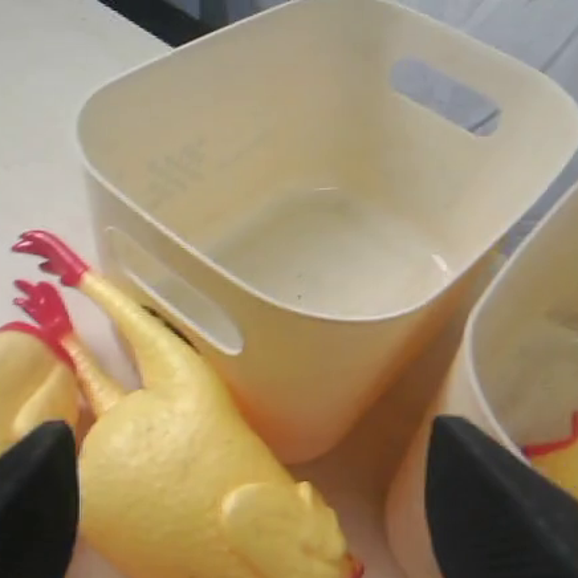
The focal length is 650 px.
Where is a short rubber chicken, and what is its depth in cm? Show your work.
Pixel: (192, 509)
Edge pixels: (84, 534), (234, 406)
Span in pixels = √((234 − 84)² + (534 − 406)²) = 197 px
Actual span ≈ 7.7 cm
Distance = focal length × actual span ÷ span in pixels = 650 × 7.7 ÷ 197 = 25.4 cm
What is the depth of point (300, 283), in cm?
42.4
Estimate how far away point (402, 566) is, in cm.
31.0
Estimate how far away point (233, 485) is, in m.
0.250
